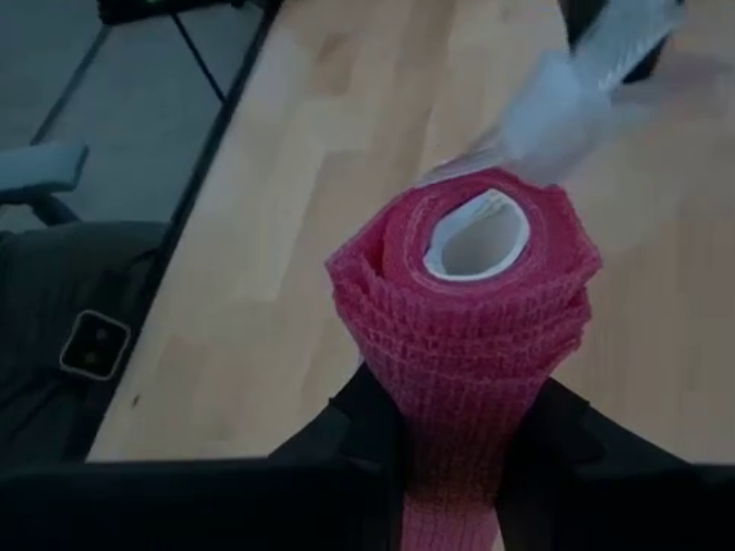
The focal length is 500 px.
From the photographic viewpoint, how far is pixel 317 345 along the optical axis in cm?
33.3

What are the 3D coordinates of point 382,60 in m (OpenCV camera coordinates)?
(0.013, -0.190, 0.439)

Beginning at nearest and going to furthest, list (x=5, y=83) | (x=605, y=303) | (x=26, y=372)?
(x=605, y=303) → (x=26, y=372) → (x=5, y=83)

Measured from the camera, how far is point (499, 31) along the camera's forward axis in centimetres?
40.1

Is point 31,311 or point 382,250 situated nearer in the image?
point 382,250

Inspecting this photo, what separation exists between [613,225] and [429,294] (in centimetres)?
26.8

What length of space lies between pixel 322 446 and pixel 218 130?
467mm

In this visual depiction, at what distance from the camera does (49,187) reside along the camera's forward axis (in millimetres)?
756

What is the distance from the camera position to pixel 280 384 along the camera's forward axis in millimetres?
330

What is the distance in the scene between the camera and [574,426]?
0.215 feet

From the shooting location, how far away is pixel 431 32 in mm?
430

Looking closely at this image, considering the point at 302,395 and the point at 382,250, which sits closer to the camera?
the point at 382,250

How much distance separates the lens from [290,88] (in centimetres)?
46.9

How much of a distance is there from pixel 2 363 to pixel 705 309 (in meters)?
0.747

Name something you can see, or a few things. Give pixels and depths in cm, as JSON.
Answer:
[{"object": "rolled pink bandage", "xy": [470, 312], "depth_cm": 6.6}]

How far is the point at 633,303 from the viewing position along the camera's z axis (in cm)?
27.0

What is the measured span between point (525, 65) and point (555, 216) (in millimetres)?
347

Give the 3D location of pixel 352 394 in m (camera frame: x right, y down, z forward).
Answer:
(-0.002, 0.019, 0.079)
